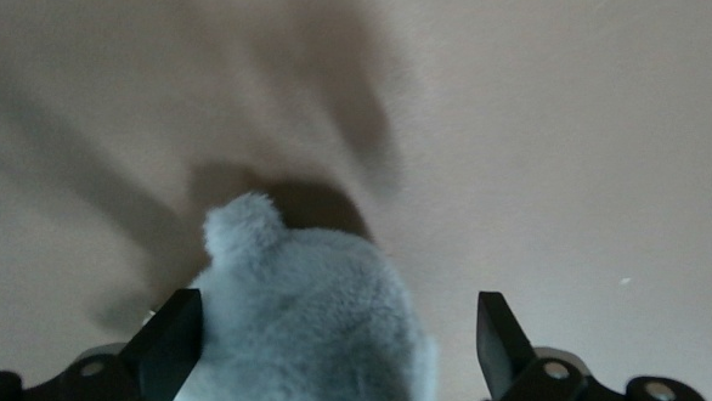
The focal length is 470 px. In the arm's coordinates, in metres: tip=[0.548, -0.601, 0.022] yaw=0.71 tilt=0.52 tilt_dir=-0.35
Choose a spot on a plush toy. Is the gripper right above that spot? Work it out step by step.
Plush toy: pixel (311, 329)
Spot straight below the gripper: (324, 263)
Gap right in the image ≈ -0.012 m
Gap up in the image ≈ 0.021 m, after correcting for the viewing angle (in raw pixels, the point is below the landing spot)
Image right, in the arm's axes = (cos(yaw), sin(yaw)) = (cos(0.71), sin(0.71)) = (0.758, 0.652)
Image up, in the arm's axes = (-sin(yaw), cos(yaw)) = (-0.652, 0.758)
Move = gap right × image right + gap up × image up = -0.012 × (0.758, 0.652) + 0.021 × (-0.652, 0.758) = (-0.023, 0.008) m
Target = tip + move = (0.548, -0.601) + (-0.023, 0.008) = (0.525, -0.593) m
Length of the move = √((-0.023)² + 0.008²) = 0.024 m
Lined up (within 0.02 m)? 0.024 ≥ 0.02, so no
